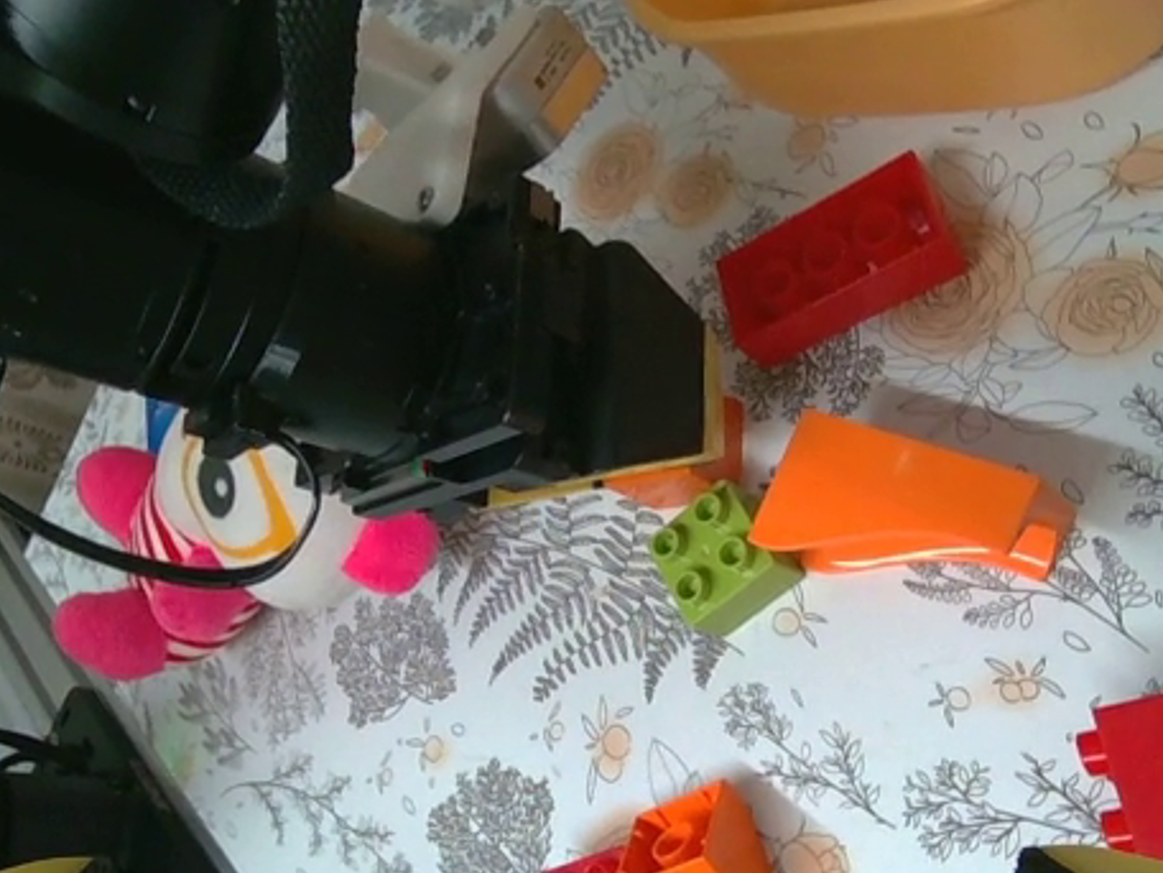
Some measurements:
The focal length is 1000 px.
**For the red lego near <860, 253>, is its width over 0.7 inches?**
Yes.

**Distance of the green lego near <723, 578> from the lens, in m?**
Around 0.277 meters.

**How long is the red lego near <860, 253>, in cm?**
Around 6.3 centimeters.

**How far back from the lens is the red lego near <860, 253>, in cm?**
Around 27.6 centimeters.

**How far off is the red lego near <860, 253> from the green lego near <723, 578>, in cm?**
Around 9.8 centimeters.

